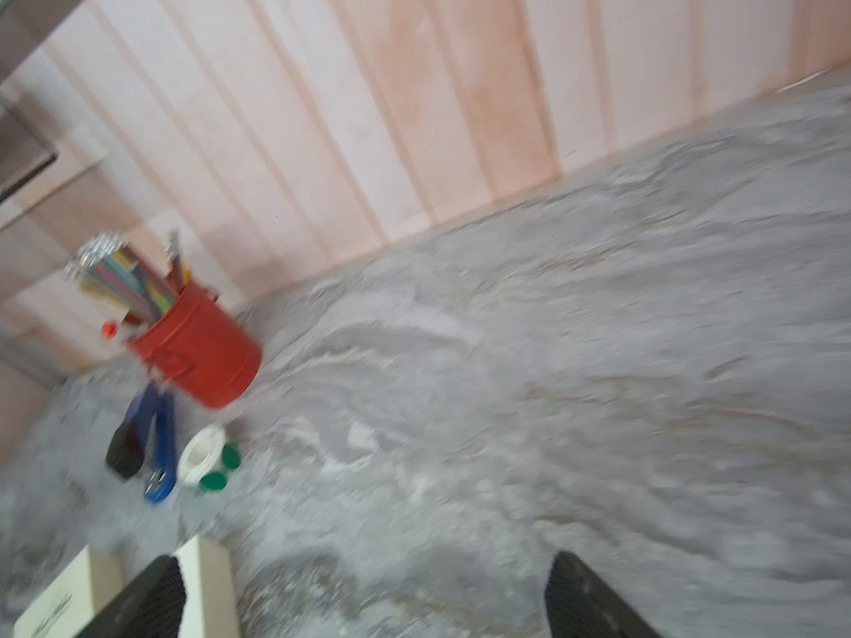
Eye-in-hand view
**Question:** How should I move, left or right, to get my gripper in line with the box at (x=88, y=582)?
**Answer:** Pretty sure it's left.

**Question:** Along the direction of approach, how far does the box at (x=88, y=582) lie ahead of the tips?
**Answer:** Roughly 17.3 cm.

